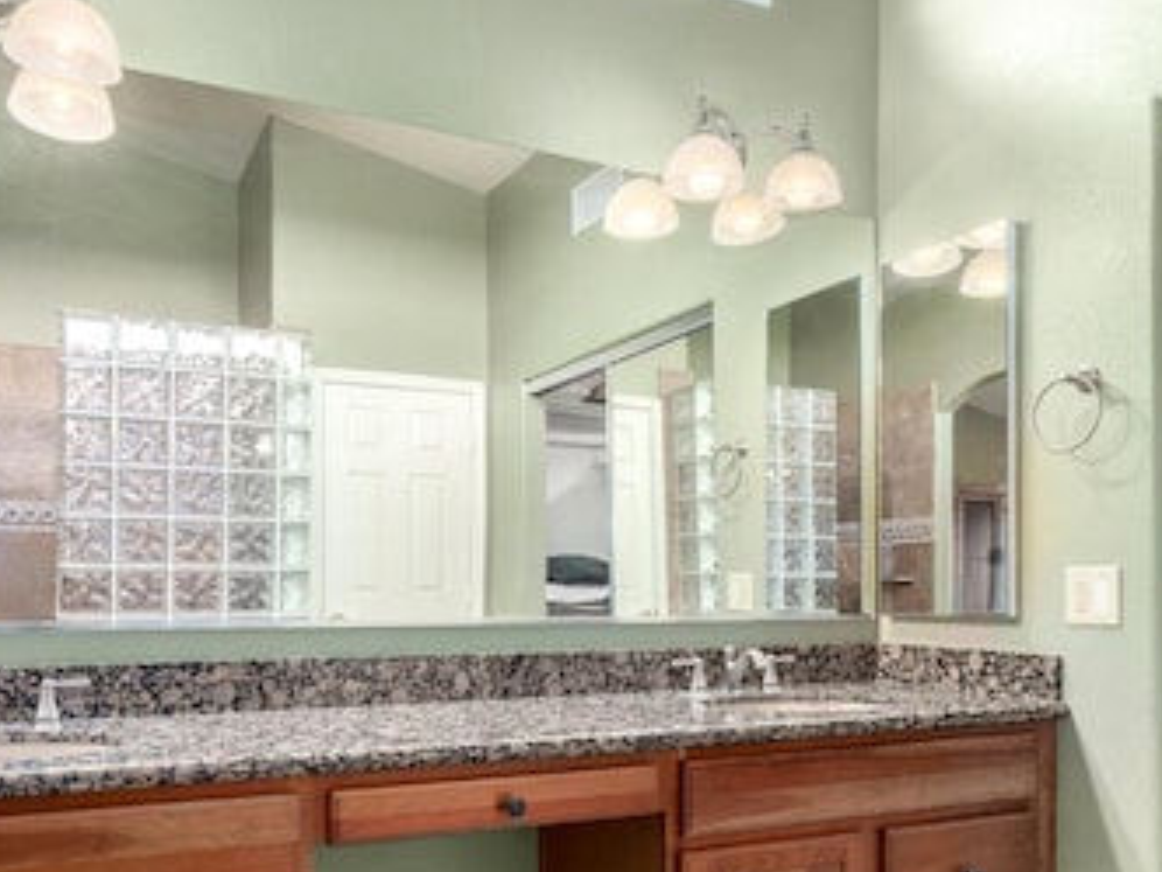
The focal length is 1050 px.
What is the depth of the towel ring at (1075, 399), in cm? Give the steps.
Endpoints: (1068, 370), (1068, 455)
Physical size ~ 18.4 cm
Size in pixels = 455 - 370 = 85 px
Distance from the camera = focal length * physical size / size in pixels = 1050 * 18.4 / 85 = 227.3 cm
